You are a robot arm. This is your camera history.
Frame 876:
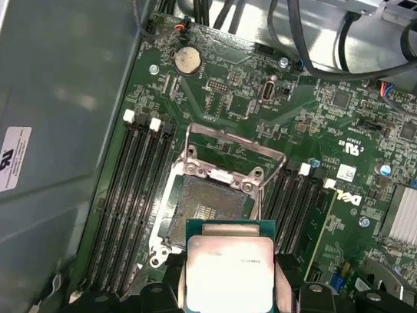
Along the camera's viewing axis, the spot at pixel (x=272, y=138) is 24.2 cm out.
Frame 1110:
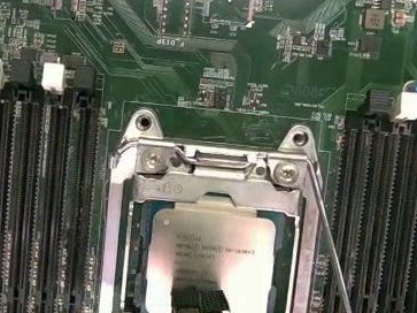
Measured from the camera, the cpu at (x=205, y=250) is 16.3 cm away.
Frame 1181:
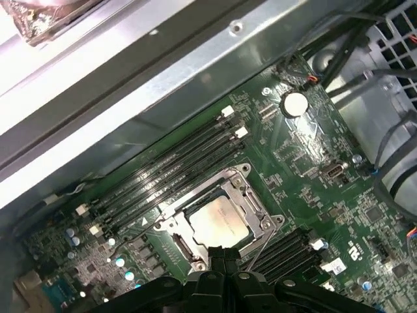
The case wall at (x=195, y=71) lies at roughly 8.2 cm from the camera.
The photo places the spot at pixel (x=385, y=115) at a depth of 24.5 cm.
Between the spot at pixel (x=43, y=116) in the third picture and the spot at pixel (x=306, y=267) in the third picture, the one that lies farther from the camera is the spot at pixel (x=306, y=267) in the third picture.
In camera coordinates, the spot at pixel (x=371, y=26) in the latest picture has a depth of 22.6 cm.
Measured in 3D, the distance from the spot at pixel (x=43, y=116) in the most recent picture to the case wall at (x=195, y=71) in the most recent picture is 5.0 cm.
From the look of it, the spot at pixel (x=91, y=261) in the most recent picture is 24.1 cm from the camera.
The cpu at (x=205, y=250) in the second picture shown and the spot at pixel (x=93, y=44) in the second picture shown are 8.4 cm apart.
